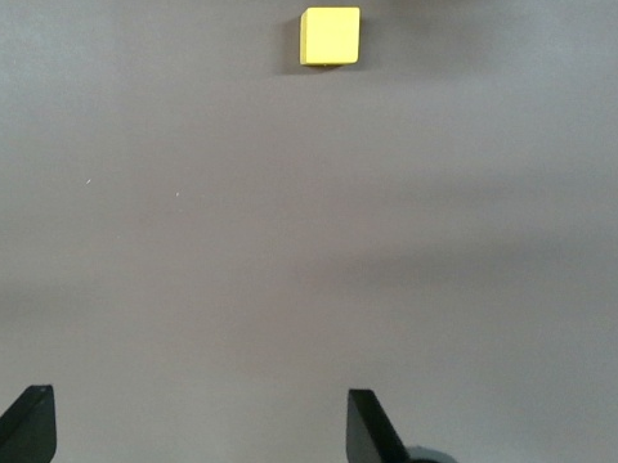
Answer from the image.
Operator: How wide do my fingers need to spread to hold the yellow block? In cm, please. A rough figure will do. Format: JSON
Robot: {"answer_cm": 5}
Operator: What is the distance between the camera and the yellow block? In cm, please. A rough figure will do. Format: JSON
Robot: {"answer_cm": 47}
